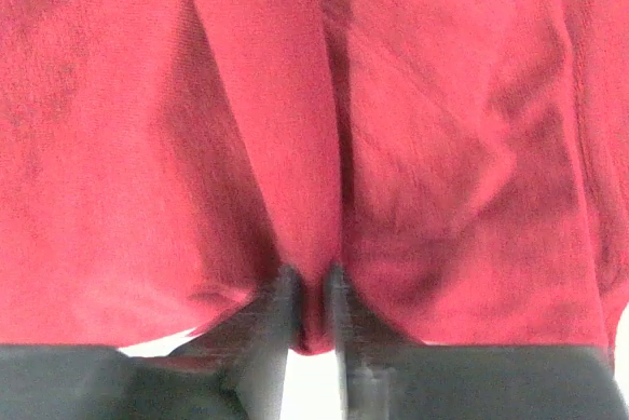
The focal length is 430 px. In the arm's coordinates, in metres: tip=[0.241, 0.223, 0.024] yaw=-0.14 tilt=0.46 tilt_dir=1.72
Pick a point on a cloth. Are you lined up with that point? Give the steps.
Cloth: pixel (443, 130)
Going straight down, the gripper lands at: (311, 274)
Offset right in the picture: about 0.039 m
Offset up in the picture: about 0.051 m
Picture right, in the arm's axes = (cos(yaw), sin(yaw)) = (cos(-0.14), sin(-0.14)) = (0.990, -0.140)
Picture up, in the arm's axes = (-sin(yaw), cos(yaw)) = (0.140, 0.990)
Move = offset right * picture right + offset up * picture up = 0.039 * (0.990, -0.140) + 0.051 * (0.140, 0.990) = (0.046, 0.045) m
Goal = tip + move = (0.241, 0.223) + (0.046, 0.045) = (0.287, 0.268) m
Distance to move = sqrt(0.046^2 + 0.045^2) = 0.064 m
Lined up (within 0.02 m)? 0.064 >= 0.02, so no
